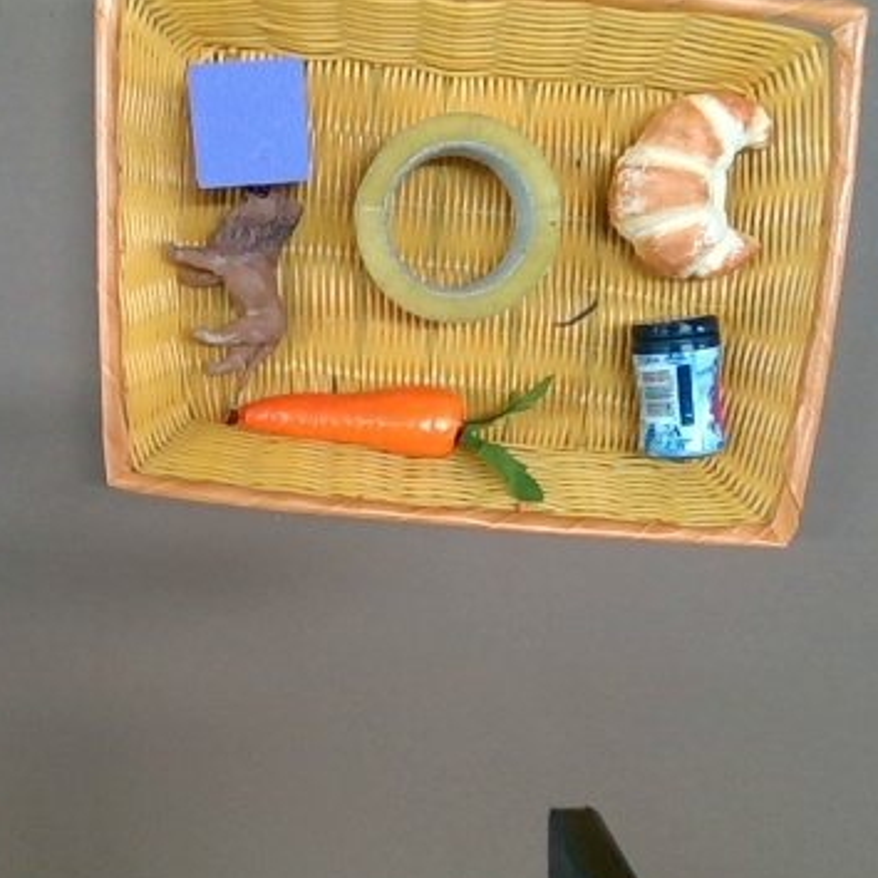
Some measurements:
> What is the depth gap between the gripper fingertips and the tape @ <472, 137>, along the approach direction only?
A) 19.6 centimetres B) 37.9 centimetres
B
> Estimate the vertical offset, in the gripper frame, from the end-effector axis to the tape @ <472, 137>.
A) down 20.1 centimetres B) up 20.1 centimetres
B
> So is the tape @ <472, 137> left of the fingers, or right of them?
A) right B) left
A
